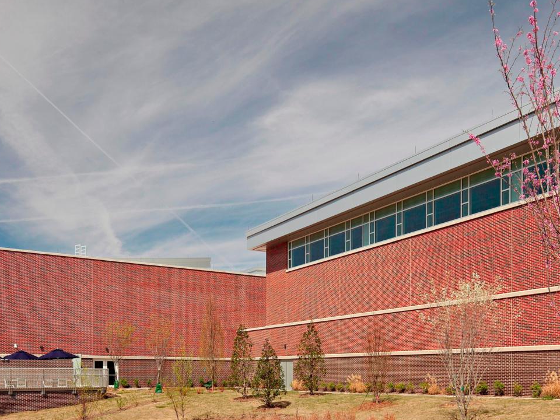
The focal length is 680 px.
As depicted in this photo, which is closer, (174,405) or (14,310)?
(174,405)

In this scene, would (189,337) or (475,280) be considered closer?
(475,280)

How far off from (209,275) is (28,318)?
46.4 feet

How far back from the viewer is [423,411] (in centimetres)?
2544

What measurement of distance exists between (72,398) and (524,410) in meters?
25.7

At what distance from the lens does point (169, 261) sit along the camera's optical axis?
6149 centimetres

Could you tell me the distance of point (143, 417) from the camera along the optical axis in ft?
102

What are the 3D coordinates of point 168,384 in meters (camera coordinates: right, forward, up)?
(-7.60, 46.61, -11.84)

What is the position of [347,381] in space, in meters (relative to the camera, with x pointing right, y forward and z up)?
(3.86, 39.49, -9.85)

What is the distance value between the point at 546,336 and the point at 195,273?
31473 millimetres

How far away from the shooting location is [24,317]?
45870mm

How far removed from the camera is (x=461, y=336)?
26.0m

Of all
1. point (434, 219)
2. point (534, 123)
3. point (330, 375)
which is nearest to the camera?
point (534, 123)

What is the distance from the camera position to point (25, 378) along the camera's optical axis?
3758 centimetres

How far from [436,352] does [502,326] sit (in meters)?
4.94

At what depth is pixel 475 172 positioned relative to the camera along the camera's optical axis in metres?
32.8

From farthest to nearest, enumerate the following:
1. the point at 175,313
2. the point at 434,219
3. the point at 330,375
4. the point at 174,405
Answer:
the point at 175,313
the point at 330,375
the point at 434,219
the point at 174,405

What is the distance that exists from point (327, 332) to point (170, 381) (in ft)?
40.3

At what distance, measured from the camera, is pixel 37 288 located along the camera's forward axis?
4666cm

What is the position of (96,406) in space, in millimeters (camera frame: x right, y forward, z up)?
(-9503, 35538, -10143)

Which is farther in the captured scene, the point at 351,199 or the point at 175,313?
the point at 175,313

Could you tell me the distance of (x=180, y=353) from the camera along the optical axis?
170 feet

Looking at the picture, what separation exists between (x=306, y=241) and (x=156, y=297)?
1237 cm
